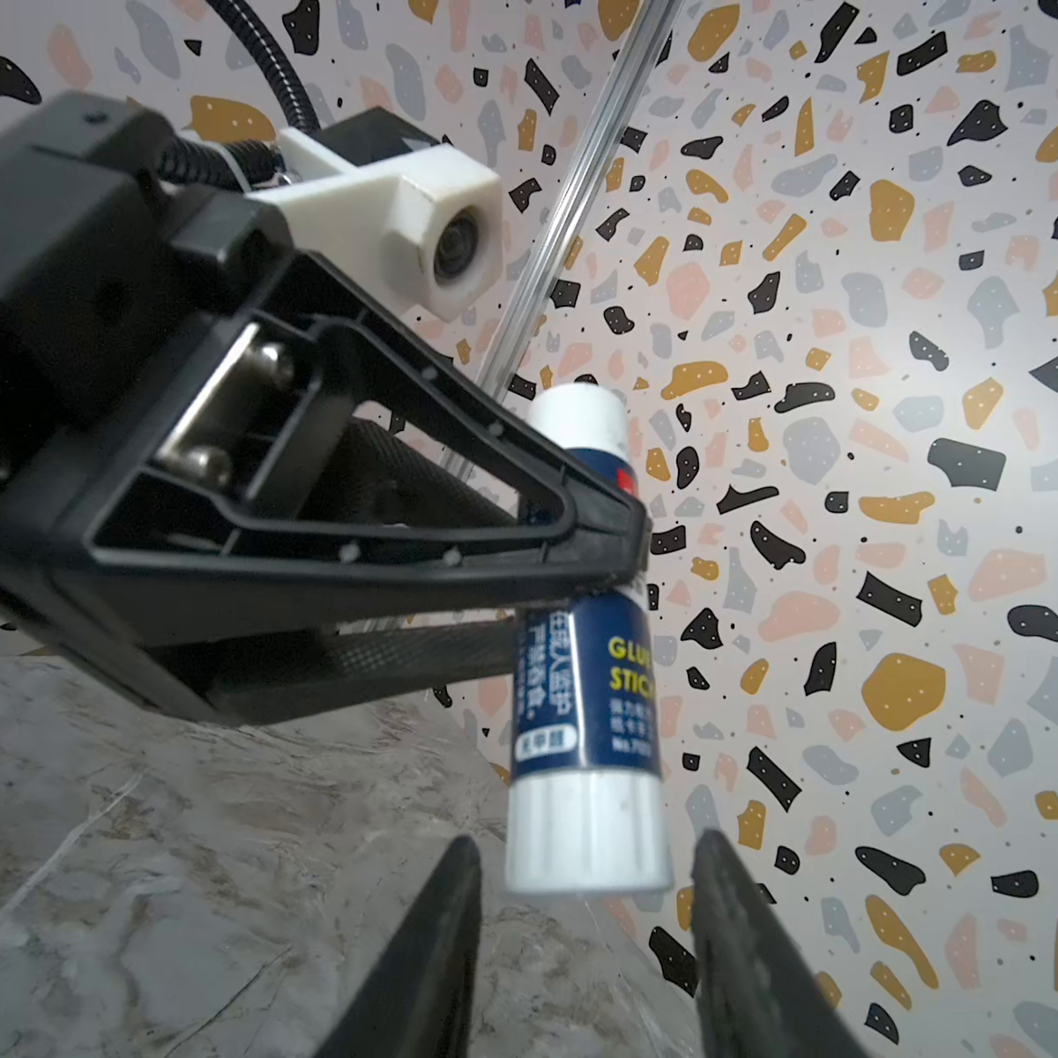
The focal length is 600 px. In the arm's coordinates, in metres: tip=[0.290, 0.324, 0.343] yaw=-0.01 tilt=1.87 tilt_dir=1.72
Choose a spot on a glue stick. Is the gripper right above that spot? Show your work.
Glue stick: pixel (585, 697)
Going straight down, the gripper lands at: (582, 863)
Offset right in the picture: about -0.010 m
Offset up in the picture: about 0.002 m
Picture right, in the arm's axes = (cos(yaw), sin(yaw)) = (cos(-0.01), sin(-0.01)) = (1.000, -0.010)
Picture up, in the arm's axes = (-sin(yaw), cos(yaw)) = (0.010, 1.000)
Move = offset right * picture right + offset up * picture up = -0.010 * (1.000, -0.010) + 0.002 * (0.010, 1.000) = (-0.010, 0.002) m
Target = tip + move = (0.290, 0.324) + (-0.010, 0.002) = (0.280, 0.326) m
Length of the move = sqrt((-0.010)^2 + 0.002^2) = 0.010 m
Lined up (within 0.02 m)? 0.010 < 0.02, so yes
